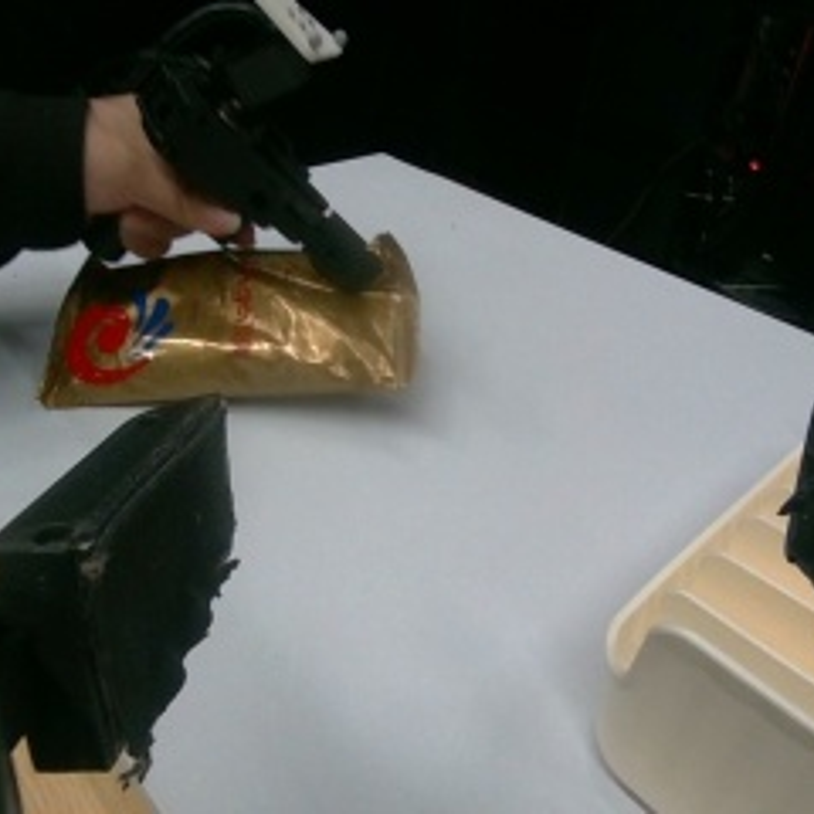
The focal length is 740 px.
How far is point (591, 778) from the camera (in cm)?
24.4
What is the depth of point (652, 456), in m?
0.391
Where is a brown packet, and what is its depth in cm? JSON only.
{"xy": [205, 323], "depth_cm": 37.8}
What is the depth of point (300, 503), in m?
0.340
